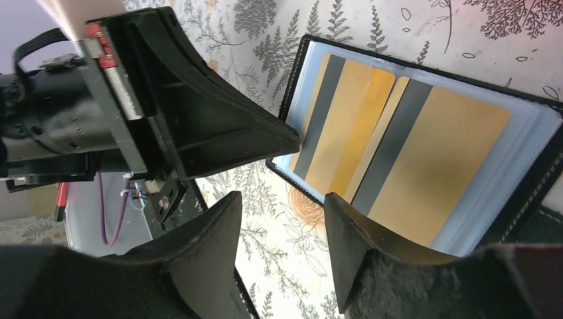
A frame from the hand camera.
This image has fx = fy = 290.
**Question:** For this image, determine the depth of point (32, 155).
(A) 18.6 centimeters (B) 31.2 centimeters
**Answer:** A

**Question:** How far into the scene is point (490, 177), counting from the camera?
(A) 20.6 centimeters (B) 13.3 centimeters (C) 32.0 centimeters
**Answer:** B

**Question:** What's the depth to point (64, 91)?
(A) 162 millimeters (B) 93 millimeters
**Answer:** A

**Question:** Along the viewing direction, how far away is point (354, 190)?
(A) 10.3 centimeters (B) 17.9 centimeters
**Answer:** B

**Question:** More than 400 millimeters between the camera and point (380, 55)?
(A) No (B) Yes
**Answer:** A

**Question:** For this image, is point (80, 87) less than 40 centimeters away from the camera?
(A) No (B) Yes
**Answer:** B

